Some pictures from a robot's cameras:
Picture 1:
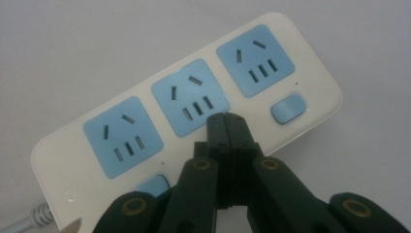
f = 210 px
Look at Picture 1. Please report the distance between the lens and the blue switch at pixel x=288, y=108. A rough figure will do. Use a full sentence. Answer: In camera coordinates, the blue switch at pixel x=288, y=108 has a depth of 111mm.
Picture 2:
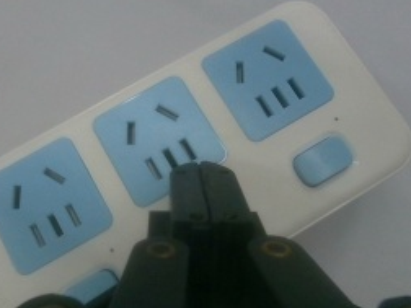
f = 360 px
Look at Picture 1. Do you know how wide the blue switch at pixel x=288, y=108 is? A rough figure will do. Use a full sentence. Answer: To grasp the blue switch at pixel x=288, y=108, the gripper must open about 11mm.
